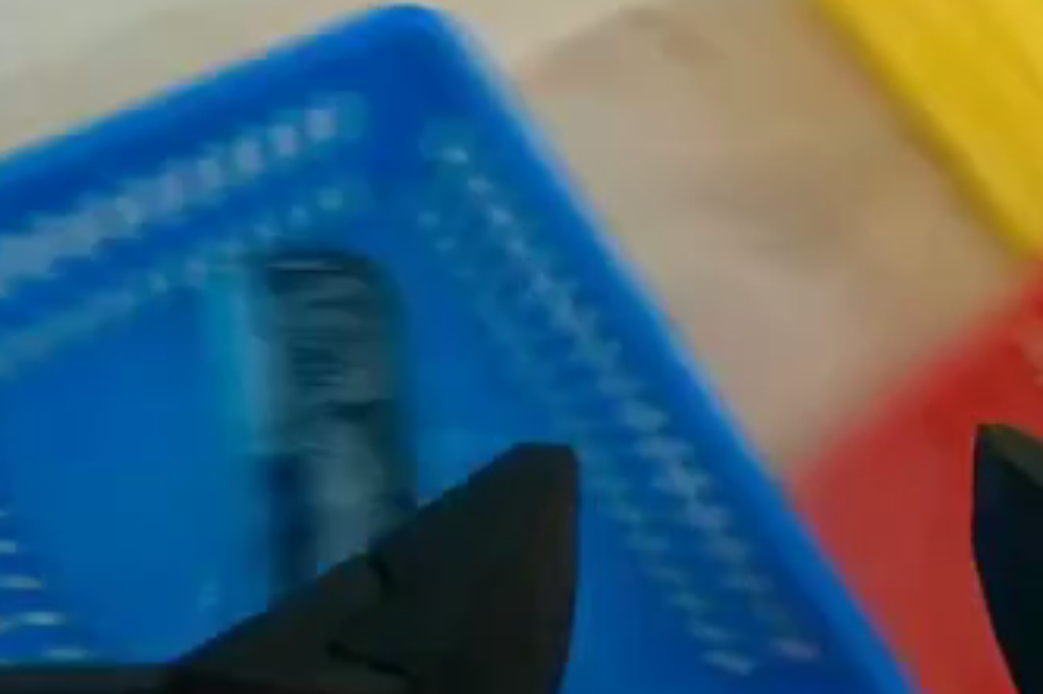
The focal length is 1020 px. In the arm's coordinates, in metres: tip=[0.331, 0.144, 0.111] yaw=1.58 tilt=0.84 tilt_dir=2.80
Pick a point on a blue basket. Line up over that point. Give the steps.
Blue basket: at (39, 274)
Where the gripper would land: (531, 593)
Error right in the image ~ -0.094 m
Error up in the image ~ 0.042 m
Image right, in the arm's axes = (cos(yaw), sin(yaw)) = (cos(1.58), sin(1.58)) = (-0.009, 1.000)
Image up, in the arm's axes = (-sin(yaw), cos(yaw)) = (-1.000, -0.009)
Move = error right * image right + error up * image up = -0.094 * (-0.009, 1.000) + 0.042 * (-1.000, -0.009) = (-0.041, -0.094) m
New position = tip + move = (0.331, 0.144) + (-0.041, -0.094) = (0.290, 0.050) m
Length of the move = sqrt((-0.041)**2 + (-0.094)**2) = 0.103 m
Lined up already (within 0.02 m)? 0.103 >= 0.02, so no
